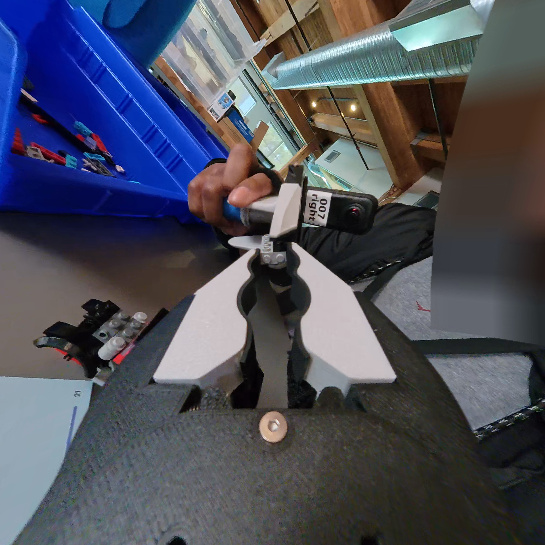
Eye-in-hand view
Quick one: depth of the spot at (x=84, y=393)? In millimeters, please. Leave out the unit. 120
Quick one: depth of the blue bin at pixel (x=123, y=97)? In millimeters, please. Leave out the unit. 287
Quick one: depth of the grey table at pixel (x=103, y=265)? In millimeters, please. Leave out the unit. 186
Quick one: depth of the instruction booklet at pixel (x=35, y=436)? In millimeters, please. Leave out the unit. 97
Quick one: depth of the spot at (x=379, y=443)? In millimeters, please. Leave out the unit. 48
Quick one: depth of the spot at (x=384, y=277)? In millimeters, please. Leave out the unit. 338
